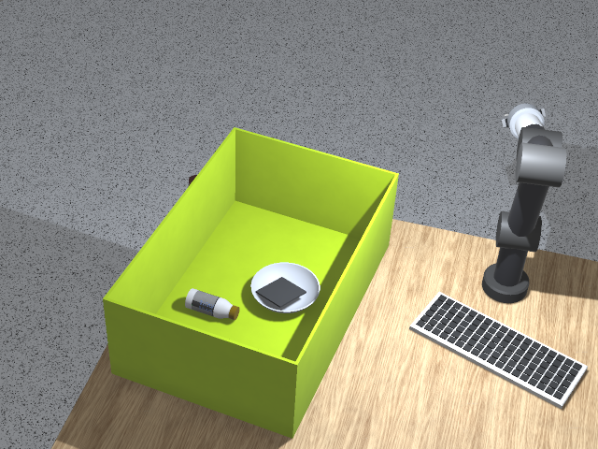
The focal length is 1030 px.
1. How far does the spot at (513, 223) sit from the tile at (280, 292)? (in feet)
I get 1.7 ft.
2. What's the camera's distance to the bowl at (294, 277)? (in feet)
It's about 7.6 ft away.
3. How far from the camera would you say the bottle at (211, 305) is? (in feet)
Roughly 7.2 ft.
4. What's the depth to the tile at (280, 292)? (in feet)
Roughly 7.4 ft from the viewpoint.
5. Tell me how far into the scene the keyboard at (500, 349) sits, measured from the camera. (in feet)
Approximately 7.2 ft.
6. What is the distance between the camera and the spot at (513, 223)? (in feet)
Maybe 7.1 ft.
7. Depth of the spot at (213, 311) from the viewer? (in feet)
7.2 ft, roughly.
